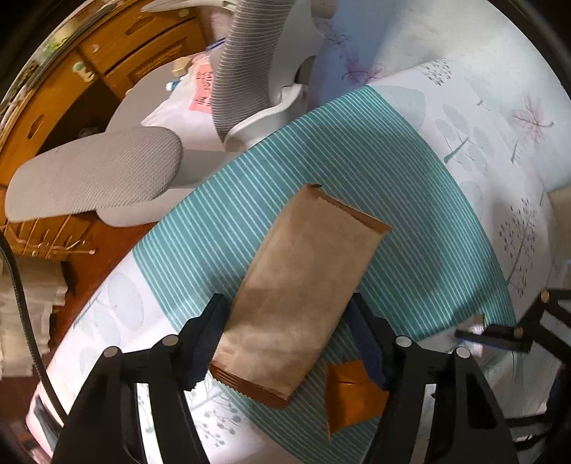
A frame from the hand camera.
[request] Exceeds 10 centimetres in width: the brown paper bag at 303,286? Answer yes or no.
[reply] No.
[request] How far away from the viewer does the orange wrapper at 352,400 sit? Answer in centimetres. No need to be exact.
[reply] 9 centimetres.
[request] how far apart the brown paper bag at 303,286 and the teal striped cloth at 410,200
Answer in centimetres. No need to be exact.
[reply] 8 centimetres.
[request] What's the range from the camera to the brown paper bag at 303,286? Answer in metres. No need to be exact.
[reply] 0.10 metres.
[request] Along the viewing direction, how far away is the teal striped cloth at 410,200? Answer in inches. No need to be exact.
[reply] 5 inches.
